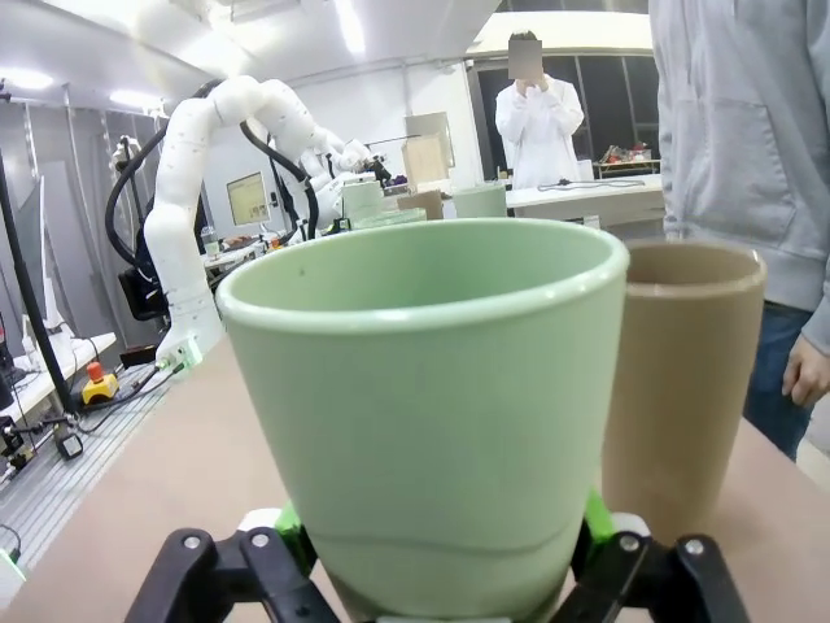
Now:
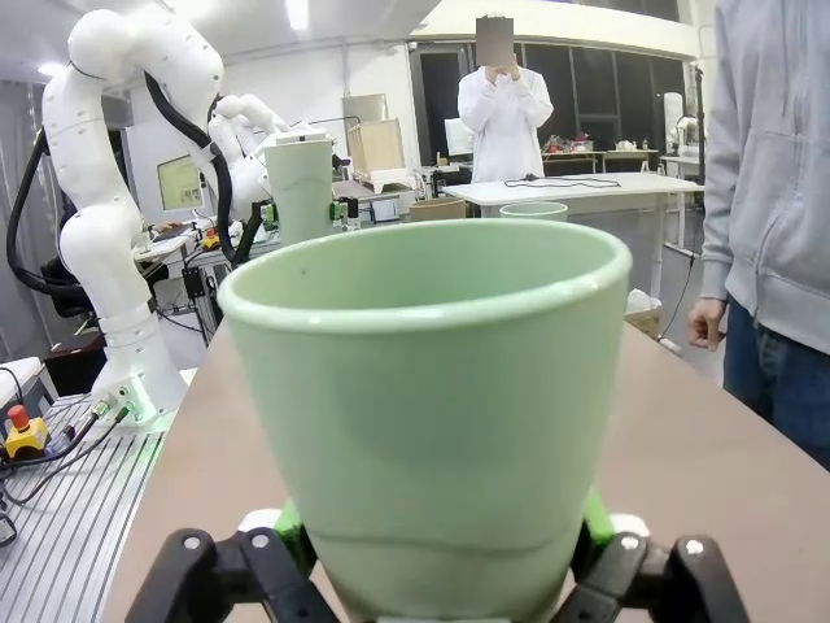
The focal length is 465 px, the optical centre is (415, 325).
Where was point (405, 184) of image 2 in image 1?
[447, 194]
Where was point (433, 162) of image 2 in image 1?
[494, 176]
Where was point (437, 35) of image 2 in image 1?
[492, 52]
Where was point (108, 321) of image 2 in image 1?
[174, 294]
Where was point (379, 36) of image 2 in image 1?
[436, 56]
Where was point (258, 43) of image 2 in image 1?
[320, 68]
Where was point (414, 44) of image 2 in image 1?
[471, 62]
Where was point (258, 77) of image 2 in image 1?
[323, 100]
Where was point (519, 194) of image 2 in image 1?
[546, 196]
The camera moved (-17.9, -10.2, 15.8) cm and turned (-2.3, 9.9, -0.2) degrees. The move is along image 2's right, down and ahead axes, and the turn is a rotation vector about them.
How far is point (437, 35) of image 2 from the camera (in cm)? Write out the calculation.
Match in image 1: (492, 52)
Lens distortion: too large to triangulate
Depth by eye ≈ 486.4 cm
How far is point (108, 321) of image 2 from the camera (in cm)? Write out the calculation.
Match in image 1: (174, 294)
Lens distortion: too large to triangulate
Depth by eye ≈ 69.5 cm
